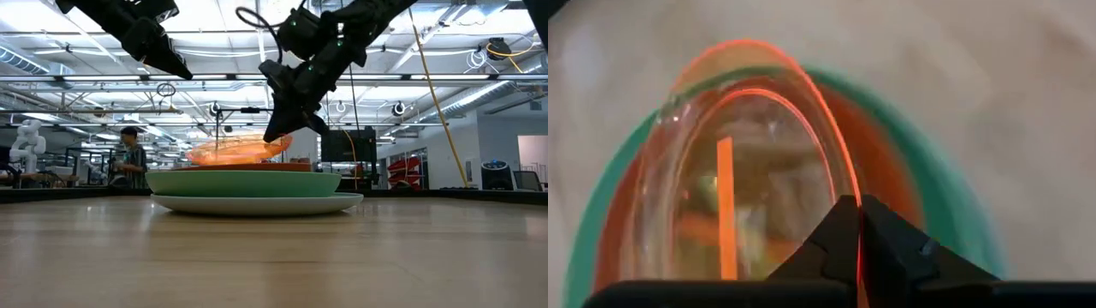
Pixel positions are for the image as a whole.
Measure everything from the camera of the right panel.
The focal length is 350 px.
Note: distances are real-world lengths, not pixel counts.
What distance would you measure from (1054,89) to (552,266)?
0.41 m

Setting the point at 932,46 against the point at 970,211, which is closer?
the point at 970,211

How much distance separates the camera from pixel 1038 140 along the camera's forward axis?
0.19 m

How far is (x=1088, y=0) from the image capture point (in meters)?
0.20

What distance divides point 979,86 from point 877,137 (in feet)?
0.25

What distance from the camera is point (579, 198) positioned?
0.31m

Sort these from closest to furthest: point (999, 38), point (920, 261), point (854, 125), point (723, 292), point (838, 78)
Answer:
1. point (723, 292)
2. point (920, 261)
3. point (854, 125)
4. point (999, 38)
5. point (838, 78)

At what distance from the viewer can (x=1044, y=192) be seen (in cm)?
18.5

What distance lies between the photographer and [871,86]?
236 millimetres

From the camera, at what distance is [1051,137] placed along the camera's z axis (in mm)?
190

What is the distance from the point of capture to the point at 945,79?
0.719ft

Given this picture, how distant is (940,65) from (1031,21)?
2.30 inches

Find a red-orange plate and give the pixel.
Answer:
[890, 168]

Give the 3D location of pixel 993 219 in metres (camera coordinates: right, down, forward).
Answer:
(0.094, 0.036, 0.190)

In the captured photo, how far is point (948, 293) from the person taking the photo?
0.154 feet

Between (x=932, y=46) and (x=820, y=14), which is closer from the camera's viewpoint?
(x=932, y=46)

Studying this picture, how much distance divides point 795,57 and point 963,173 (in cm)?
14.7

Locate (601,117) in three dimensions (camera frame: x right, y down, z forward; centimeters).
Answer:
(-21.0, -3.5, 32.7)
